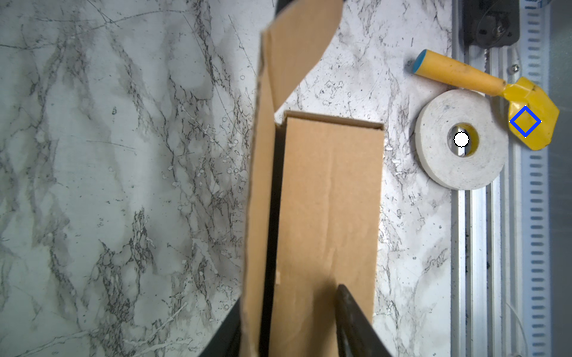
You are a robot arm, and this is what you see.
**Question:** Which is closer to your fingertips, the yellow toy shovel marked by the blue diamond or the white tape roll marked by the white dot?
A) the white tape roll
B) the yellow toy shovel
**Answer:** A) the white tape roll

